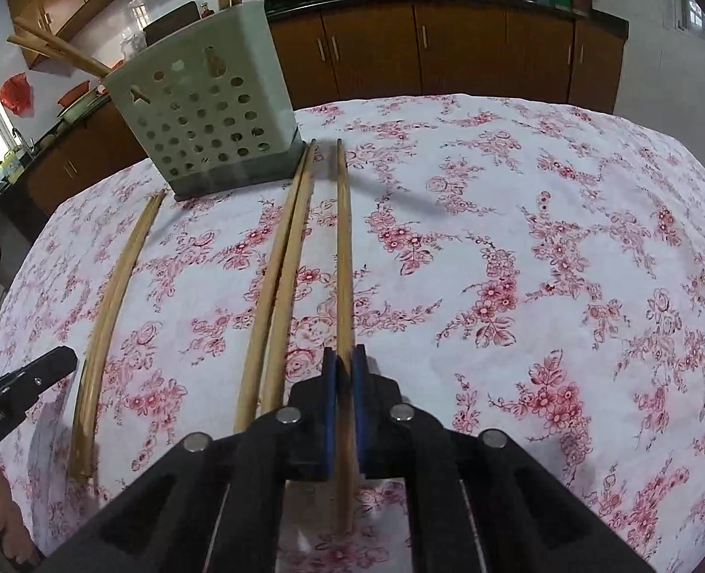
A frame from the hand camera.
camera-nearest of the point at 435,107 and the point at 268,331 = point at 268,331
camera depth of the point at 207,313 (inches) = 6
estimated depth of the point at 573,281 (inches) = 5
the point at 165,394 z-depth (inches) = 5
viewer distance to the point at 119,162 (inches) = 53
camera range to the point at 506,297 (inches) = 5
3D dist the point at 268,331 to the point at 119,162 (inches) = 79
d(the point at 506,297, the point at 435,107) (inches) = 9
